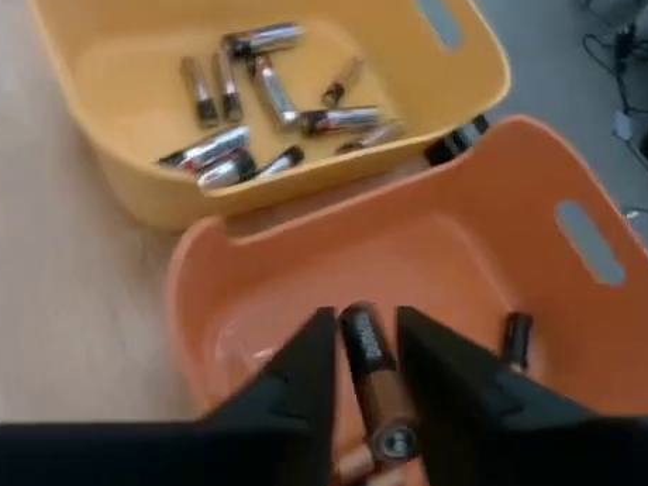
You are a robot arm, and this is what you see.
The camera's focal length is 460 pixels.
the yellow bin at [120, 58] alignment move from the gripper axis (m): 0.11 left, then 0.06 up
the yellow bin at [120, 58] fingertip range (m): 0.21
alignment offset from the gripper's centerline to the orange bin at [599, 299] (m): 0.12 right, then 0.04 down
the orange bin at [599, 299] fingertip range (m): 0.16
